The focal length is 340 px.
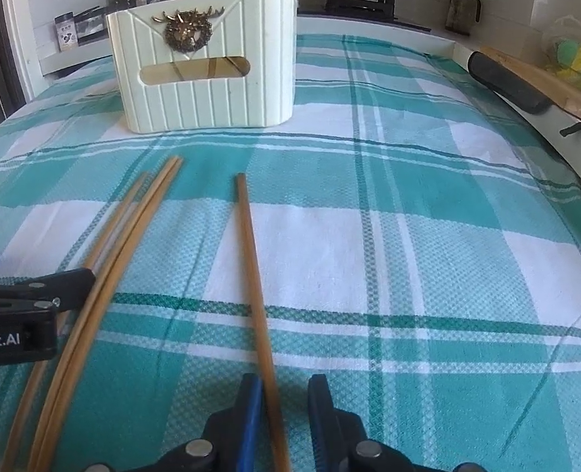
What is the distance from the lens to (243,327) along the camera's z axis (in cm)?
14.2

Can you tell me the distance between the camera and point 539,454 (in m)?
0.092

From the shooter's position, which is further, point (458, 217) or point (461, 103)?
point (461, 103)

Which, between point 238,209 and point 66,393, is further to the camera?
point 238,209

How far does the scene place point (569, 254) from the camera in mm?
185

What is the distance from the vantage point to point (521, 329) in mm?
140

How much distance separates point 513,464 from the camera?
0.090m

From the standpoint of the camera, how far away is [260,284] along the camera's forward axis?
0.159m

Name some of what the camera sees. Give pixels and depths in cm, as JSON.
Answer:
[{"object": "counter", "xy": [482, 255], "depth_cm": 17.8}, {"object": "cream utensil holder", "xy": [208, 75], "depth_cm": 25.7}, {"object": "single chopstick", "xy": [255, 288], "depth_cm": 15.5}]

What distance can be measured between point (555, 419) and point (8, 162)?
1.718ft

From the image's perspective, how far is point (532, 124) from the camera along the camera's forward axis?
347mm

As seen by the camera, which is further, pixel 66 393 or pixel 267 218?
pixel 267 218

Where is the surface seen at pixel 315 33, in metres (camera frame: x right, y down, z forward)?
(0.054, -0.446, 0.636)

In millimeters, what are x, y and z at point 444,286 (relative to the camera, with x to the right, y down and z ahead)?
(80, 24, 160)

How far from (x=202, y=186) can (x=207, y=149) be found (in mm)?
53

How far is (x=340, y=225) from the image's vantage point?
0.193m

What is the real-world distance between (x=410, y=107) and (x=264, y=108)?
6.77 inches
